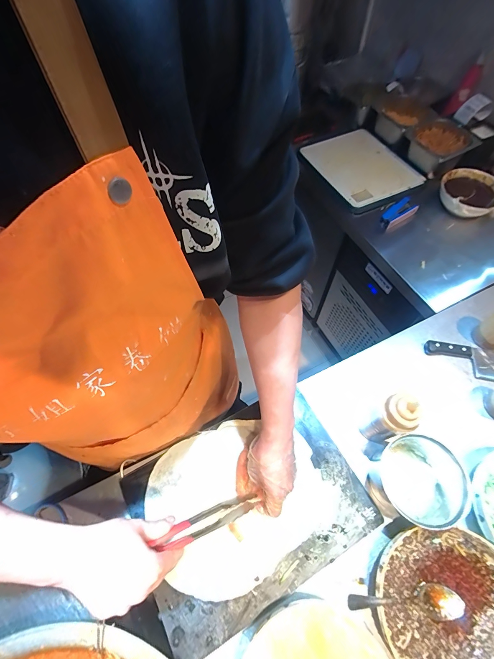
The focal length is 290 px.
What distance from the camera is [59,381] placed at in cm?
25.8

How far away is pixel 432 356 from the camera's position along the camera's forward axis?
69.7cm

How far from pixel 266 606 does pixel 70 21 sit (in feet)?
2.244

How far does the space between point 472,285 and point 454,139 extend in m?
0.483

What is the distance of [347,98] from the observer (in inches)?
40.96

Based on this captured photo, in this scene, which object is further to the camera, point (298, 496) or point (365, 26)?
point (365, 26)

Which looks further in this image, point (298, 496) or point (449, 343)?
point (449, 343)

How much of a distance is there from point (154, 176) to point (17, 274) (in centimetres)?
10.2

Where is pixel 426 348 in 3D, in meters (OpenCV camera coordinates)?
(0.423, 0.045, 0.696)

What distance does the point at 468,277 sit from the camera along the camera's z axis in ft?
2.615

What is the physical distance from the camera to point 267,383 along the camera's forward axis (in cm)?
43.6

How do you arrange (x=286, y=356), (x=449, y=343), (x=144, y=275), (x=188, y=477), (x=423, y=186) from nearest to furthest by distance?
(x=144, y=275) → (x=286, y=356) → (x=188, y=477) → (x=449, y=343) → (x=423, y=186)

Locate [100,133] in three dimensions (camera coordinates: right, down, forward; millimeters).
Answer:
(-81, -108, 163)

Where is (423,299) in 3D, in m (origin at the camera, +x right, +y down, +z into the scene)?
(0.453, -0.077, 0.754)

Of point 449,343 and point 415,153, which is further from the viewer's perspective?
point 415,153

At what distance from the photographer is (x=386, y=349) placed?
745 millimetres

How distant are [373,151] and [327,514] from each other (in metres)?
1.073

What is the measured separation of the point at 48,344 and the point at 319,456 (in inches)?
20.12

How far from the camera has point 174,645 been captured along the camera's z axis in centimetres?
44.8

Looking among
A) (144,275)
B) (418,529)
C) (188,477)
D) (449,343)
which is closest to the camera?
(144,275)

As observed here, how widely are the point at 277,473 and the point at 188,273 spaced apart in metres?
0.355

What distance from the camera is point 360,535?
515 mm

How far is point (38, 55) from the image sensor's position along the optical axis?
13.2cm
